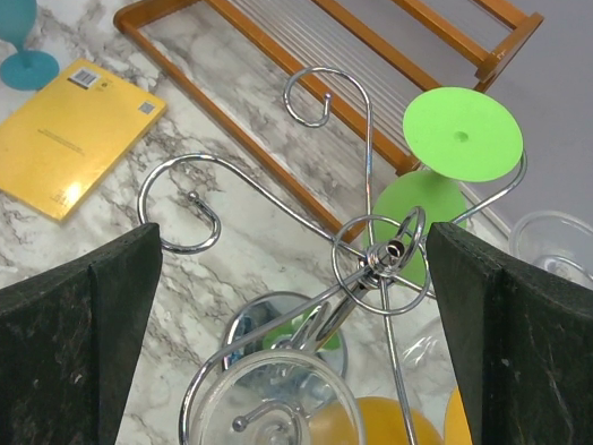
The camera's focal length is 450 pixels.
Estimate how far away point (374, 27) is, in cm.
60.8
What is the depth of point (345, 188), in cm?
64.5
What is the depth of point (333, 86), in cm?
69.9
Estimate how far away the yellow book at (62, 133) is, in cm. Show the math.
True span ≈ 21.2 cm
Edge pixels: (7, 193), (116, 76)
Span in the image = sqrt((116 - 7)^2 + (193 - 76)^2) = 160 px
Depth = focal length * true span / span in the image = 450 * 21.2 / 160 = 59.6 cm
